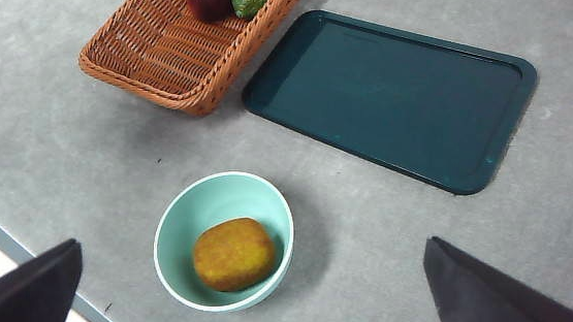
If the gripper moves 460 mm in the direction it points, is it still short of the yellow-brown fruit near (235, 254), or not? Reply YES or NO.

NO

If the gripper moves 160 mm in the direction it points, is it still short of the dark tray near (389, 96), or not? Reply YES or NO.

YES

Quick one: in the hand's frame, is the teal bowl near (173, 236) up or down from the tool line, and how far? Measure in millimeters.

down 157

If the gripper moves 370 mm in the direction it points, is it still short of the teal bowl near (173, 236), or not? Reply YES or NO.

NO

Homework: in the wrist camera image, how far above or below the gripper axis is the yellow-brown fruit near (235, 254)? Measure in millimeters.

down 154

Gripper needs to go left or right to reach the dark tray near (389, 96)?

right

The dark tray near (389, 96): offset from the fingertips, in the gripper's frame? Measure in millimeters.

right 140, down 58, forward 358

